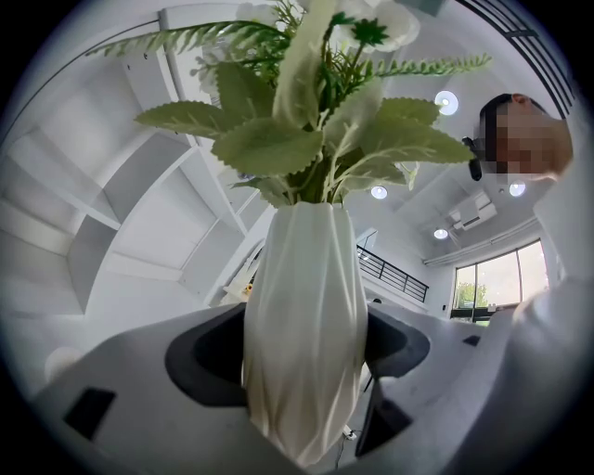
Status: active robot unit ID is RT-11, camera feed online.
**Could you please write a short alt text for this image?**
Fisheye view of a white vase with green leaves in a bright room, with a person to the right.

**closer one? the spot at (227, 233) / the spot at (344, 306)
Answer in JSON.**
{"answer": "spot at (344, 306)"}

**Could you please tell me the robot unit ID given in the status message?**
The robot unit ID is RT-11.

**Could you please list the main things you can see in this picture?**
I can see a vase with leafy stems and flowers, a person, empty shelves, ceiling lights, a black railing and a window.

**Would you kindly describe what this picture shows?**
This fisheye view shows a white ribbed vase of greenery held close to the camera between dark gripper jaws, with a person at the right and a bright room with white shelves behind.

